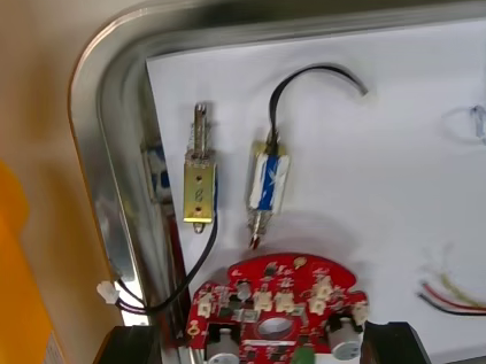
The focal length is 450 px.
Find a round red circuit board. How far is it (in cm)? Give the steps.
Location: (295, 301)
Edge pixels: (188, 331), (361, 291)
Apparent span = sqrt((361 - 188)**2 + (331 - 291)**2) = 178 px
Actual span ~ 8.8 cm
Distance = focal length * actual span / apparent span = 450 * 8.8 / 178 = 22.2 cm
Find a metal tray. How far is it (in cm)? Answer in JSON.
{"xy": [112, 111], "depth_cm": 17.7}
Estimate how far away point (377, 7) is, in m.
0.158
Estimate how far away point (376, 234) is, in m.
0.227
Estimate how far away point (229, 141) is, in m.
0.198
